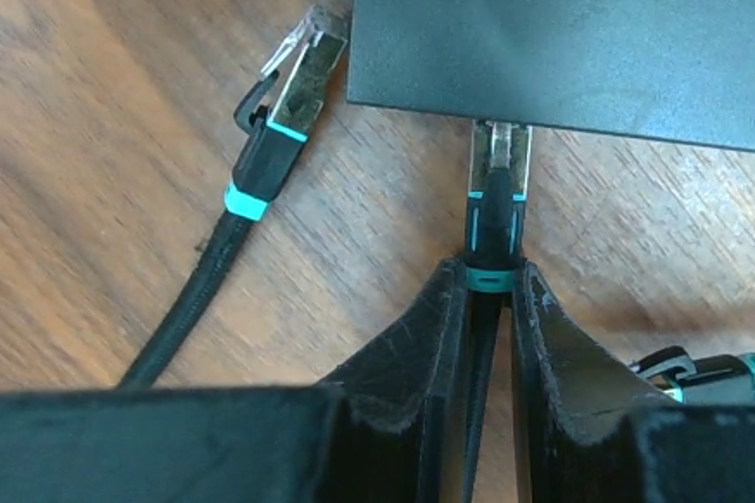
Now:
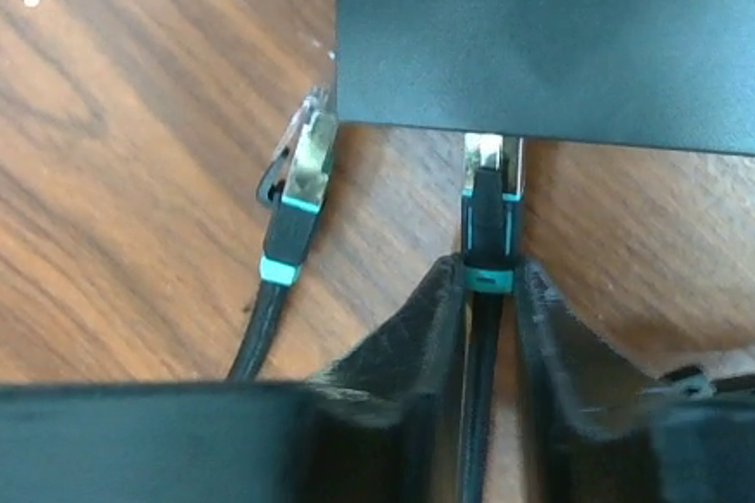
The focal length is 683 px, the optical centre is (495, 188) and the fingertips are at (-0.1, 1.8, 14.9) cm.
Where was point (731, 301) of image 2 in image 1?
[706, 280]
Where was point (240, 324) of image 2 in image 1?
[186, 271]
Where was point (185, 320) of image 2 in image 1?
[120, 269]
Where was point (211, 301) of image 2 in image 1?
[156, 249]
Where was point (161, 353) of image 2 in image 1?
[84, 305]
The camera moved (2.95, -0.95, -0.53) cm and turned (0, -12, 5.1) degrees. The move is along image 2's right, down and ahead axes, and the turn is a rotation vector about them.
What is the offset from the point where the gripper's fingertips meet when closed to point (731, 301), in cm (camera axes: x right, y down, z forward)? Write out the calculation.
In image 1: (706, 280)
Lens distortion: small
With the camera's turn undone = (706, 280) rotated by (0, 12, -5.1) degrees = (884, 261)
Shift in x = 884 - 731 = 153 px
Pixels from centre = 884 - 495 = 389 px
Depth = (focal length · move right - pixels from centre · move ahead) / shift = (683 · 2.95 - 389 · (-0.53)) / 153 = (2014.85 - (-206.17)) / 153 = 2221.02 / 153 = 14.5 cm
Right of the camera = (x - centre x) · depth / focal length = (731 - 495) · 14.5 / 683 = 5.0 cm
Down from the camera = (y - centre y) · depth / focal length = (301 - 188) · 14.5 / 683 = 2.4 cm
From the fingertips = (right, down, depth) - fingertips = (5.0, 2.4, 14.5) - (-0.1, 1.8, 14.9) = (5.1, 0.6, -0.4) cm
Between the fingers? no
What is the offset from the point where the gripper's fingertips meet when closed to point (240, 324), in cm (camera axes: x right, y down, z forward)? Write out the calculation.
In image 1: (186, 271)
Lens distortion: small
With the camera's turn undone = (186, 271) rotated by (0, 12, -5.1) degrees = (353, 285)
Shift in x = 353 - 240 = 113 px
Pixels from centre = 353 - 495 = -142 px
Depth = (focal length · move right - pixels from centre · move ahead) / shift = (683 · 2.95 - (-142) · (-0.53)) / 113 = (2014.85 - 75.26) / 113 = 1939.59 / 113 = 17.2 cm
Right of the camera = (x - centre x) · depth / focal length = (240 - 495) · 17.2 / 683 = -6.4 cm
Down from the camera = (y - centre y) · depth / focal length = (324 - 188) · 17.2 / 683 = 3.4 cm
From the fingertips = (right, down, depth) - fingertips = (-6.4, 3.4, 17.2) - (-0.1, 1.8, 14.9) = (-6.3, 1.6, 2.3) cm
Between the fingers? no
